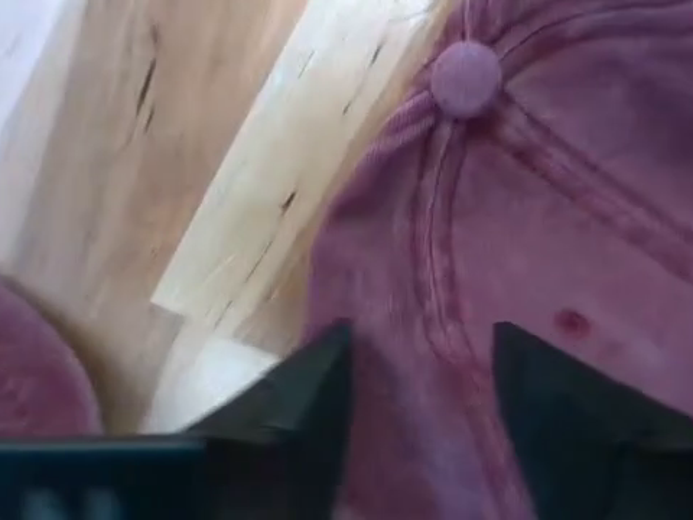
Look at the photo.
Moving the center of a region of interest from the button at pixel (467, 77) over to the hat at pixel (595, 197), is the horizontal move to the left or right? Answer: Right
To move the view from the hat over to the button at pixel (467, 77), should the frame pan right or left? Answer: Left
Suppose the photo is turned upside down. Does the hat end up nearer the bottom than the button at pixel (467, 77)? Answer: No
